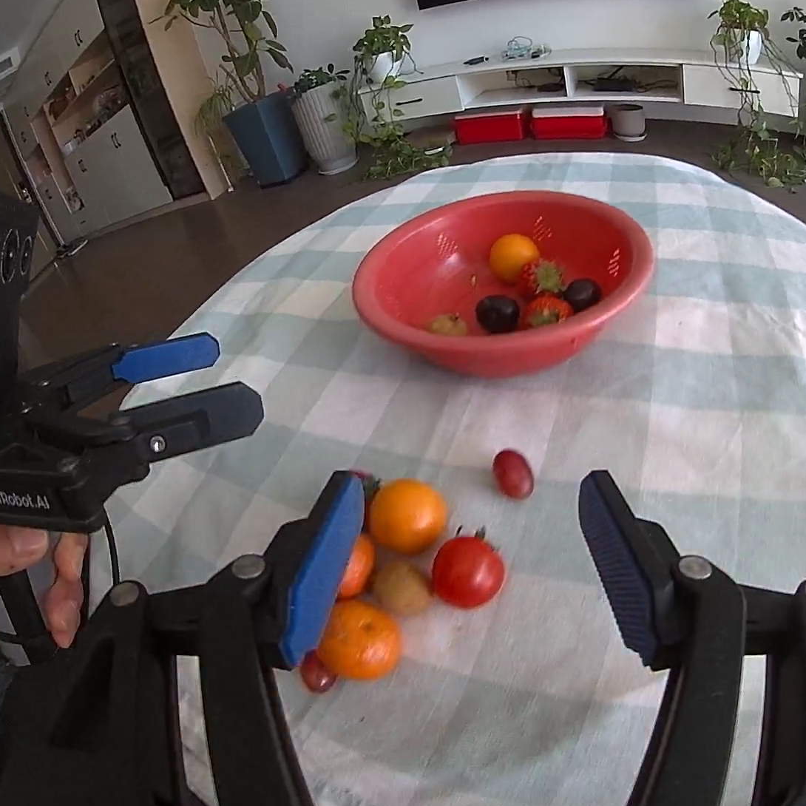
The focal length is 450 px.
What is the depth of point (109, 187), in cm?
285.0
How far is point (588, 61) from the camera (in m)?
1.538
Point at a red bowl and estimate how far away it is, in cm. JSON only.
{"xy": [428, 269], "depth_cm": 35.4}
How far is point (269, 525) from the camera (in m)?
0.237
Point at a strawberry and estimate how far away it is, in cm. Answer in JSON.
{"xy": [539, 276], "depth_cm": 30.3}
